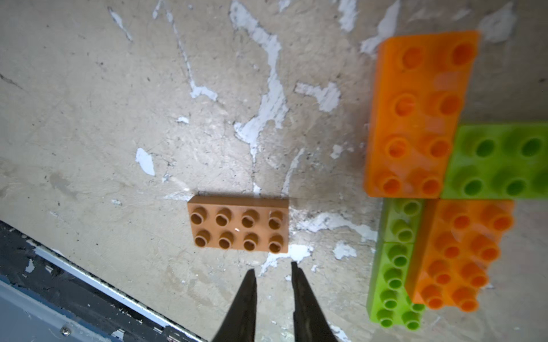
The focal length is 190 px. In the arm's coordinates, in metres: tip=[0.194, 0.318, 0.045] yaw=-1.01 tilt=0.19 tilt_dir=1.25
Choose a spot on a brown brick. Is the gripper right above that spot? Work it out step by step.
Brown brick: pixel (238, 226)
Where the gripper would land: (278, 244)
Error right in the picture ~ -0.026 m
Error up in the picture ~ 0.009 m
Picture right, in the arm's axes = (cos(yaw), sin(yaw)) = (cos(-1.01), sin(-1.01)) = (0.532, -0.847)
Picture up, in the arm's axes = (-sin(yaw), cos(yaw)) = (0.847, 0.532)
Move = error right * picture right + error up * picture up = -0.026 * (0.532, -0.847) + 0.009 * (0.847, 0.532) = (-0.006, 0.027) m
Target = tip + move = (0.194, 0.318) + (-0.006, 0.027) = (0.188, 0.345) m
Length of the move = sqrt((-0.006)**2 + 0.027**2) = 0.028 m
Lined up (within 0.02 m)? 0.028 >= 0.02, so no
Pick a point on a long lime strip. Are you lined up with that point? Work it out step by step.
Long lime strip: pixel (394, 266)
Where the gripper would land: (278, 244)
Error right in the picture ~ 0.068 m
Error up in the picture ~ -0.006 m
Picture right, in the arm's axes = (cos(yaw), sin(yaw)) = (cos(-1.01), sin(-1.01)) = (0.532, -0.847)
Picture up, in the arm's axes = (-sin(yaw), cos(yaw)) = (0.847, 0.532)
Move = error right * picture right + error up * picture up = 0.068 * (0.532, -0.847) + (-0.006) * (0.847, 0.532) = (0.031, -0.061) m
Target = tip + move = (0.194, 0.318) + (0.031, -0.061) = (0.225, 0.257) m
Length of the move = sqrt(0.031**2 + (-0.061)**2) = 0.068 m
Lined up (within 0.02 m)? 0.068 >= 0.02, so no
